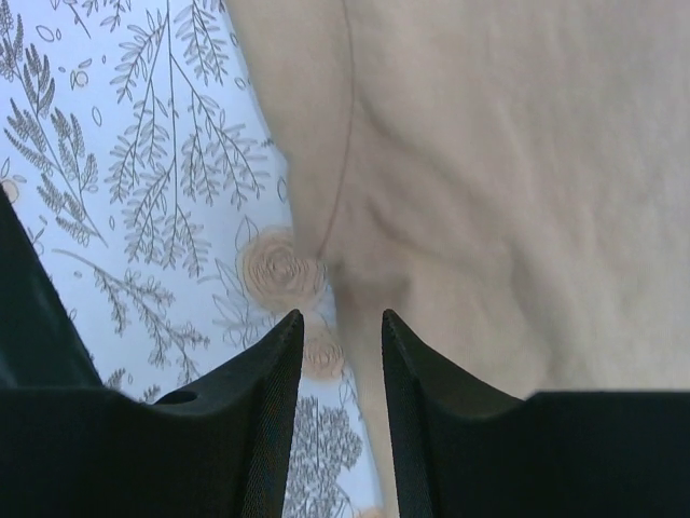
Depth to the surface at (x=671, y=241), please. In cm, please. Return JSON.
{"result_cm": 16.0}
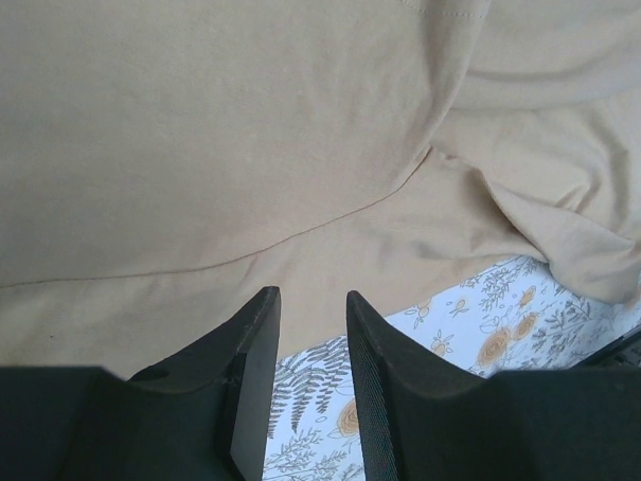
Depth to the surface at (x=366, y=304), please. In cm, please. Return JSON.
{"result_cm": 12.1}
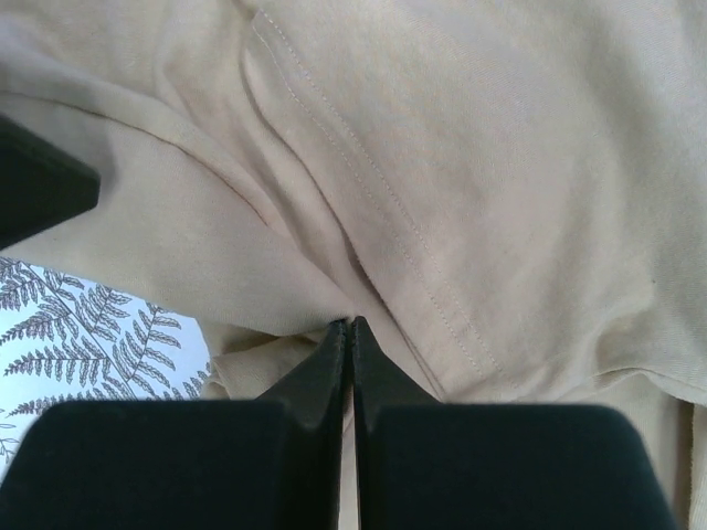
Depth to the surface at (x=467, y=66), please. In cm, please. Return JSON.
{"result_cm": 13.8}
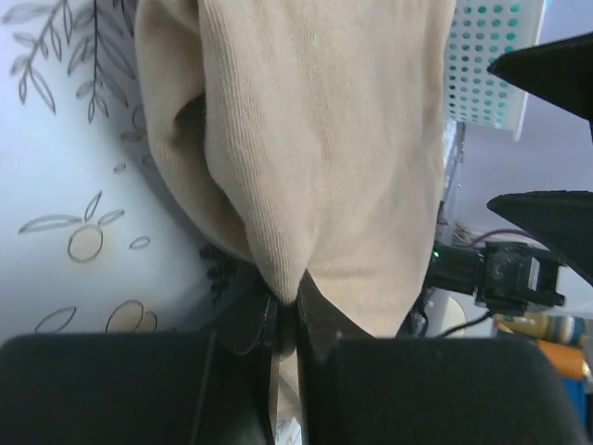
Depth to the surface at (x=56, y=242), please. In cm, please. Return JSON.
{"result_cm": 7.6}
